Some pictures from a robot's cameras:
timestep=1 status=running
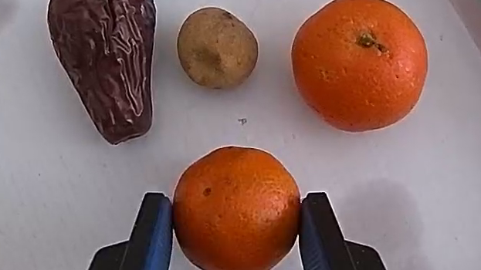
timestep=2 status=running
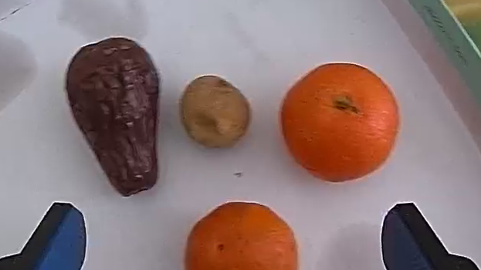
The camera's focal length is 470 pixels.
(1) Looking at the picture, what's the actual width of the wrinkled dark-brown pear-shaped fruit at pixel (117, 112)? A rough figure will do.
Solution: 28 millimetres
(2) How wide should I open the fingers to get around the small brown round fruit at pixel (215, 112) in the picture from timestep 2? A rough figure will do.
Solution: 23 millimetres
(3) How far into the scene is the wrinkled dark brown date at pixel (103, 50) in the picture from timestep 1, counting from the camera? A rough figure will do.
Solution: 128 millimetres
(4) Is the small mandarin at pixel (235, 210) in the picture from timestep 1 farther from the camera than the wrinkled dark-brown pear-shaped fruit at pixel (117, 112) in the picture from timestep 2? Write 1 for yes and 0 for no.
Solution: 0
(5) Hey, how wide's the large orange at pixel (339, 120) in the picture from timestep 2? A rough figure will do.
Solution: 37 millimetres
